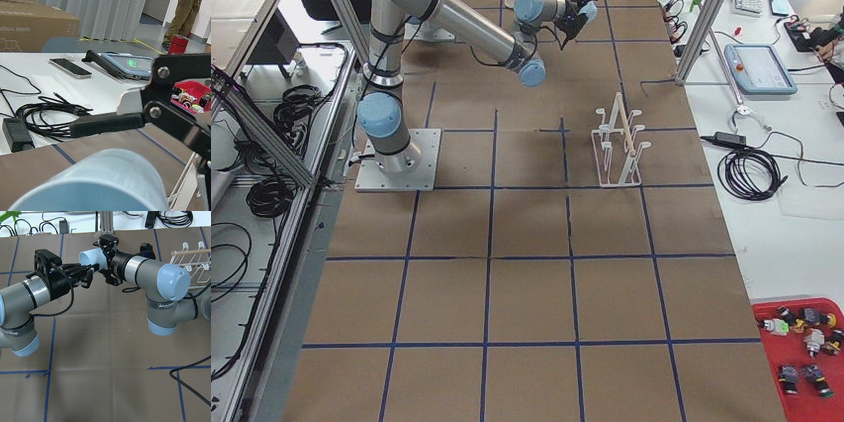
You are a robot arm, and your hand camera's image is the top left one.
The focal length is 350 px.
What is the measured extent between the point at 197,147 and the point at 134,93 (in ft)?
0.13

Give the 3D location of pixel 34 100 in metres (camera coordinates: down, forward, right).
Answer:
(-0.016, 1.064, -0.209)

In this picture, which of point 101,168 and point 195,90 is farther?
point 195,90

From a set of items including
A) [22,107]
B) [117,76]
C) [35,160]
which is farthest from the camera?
[117,76]

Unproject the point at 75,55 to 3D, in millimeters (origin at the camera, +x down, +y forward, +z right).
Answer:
(-212, 1528, -127)

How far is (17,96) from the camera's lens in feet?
3.48

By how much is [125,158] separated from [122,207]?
33 mm

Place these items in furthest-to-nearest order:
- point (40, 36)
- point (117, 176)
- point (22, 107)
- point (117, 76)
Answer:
point (40, 36) > point (117, 76) > point (22, 107) > point (117, 176)

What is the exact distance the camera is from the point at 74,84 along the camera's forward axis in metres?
1.24

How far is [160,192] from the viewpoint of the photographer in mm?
164

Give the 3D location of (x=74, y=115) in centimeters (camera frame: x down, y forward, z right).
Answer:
(3.0, 102.9, -8.9)

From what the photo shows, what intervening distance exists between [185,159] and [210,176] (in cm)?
65.6

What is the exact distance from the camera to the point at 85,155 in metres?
0.72

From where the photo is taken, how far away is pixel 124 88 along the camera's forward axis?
52.37 inches

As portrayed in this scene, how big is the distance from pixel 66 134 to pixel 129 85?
0.52m

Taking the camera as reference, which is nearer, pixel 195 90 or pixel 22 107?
pixel 22 107

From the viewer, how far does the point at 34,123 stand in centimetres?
91.5

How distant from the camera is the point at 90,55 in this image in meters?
1.48

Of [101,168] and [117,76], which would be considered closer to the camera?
[101,168]

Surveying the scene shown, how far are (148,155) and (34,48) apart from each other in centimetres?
252.6

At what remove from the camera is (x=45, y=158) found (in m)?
0.69

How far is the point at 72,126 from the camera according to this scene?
17.4cm

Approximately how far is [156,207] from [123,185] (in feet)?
0.05
